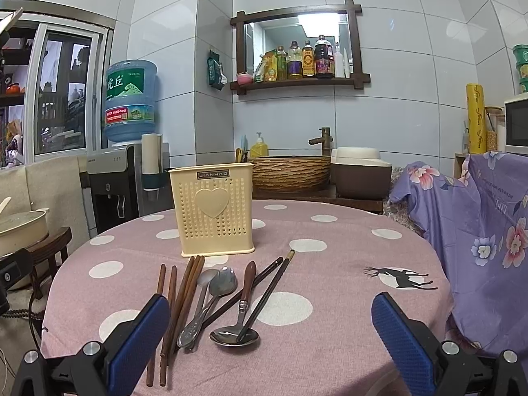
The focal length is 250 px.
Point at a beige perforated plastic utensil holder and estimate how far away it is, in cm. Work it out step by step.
Pixel: (211, 194)
Edge pixels: (176, 212), (250, 207)
Size in pixels = √((250 - 176)² + (212 - 207)²) = 74 px
True size ≈ 12.8 cm
Depth = focal length × true size / size in pixels = 250 × 12.8 / 74 = 43.2 cm
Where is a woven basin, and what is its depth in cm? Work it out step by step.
Pixel: (306, 172)
Edge pixels: (290, 156), (291, 192)
Size in pixels = √((291 - 290)² + (192 - 156)²) = 36 px
True size ≈ 14.3 cm
Depth = focal length × true size / size in pixels = 250 × 14.3 / 36 = 99.3 cm
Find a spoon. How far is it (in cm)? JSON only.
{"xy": [225, 337], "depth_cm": 21.5}
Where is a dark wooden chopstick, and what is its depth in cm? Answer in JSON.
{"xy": [284, 266], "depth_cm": 37.9}
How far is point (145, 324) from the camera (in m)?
0.083
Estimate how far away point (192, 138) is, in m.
1.062
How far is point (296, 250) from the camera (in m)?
0.450
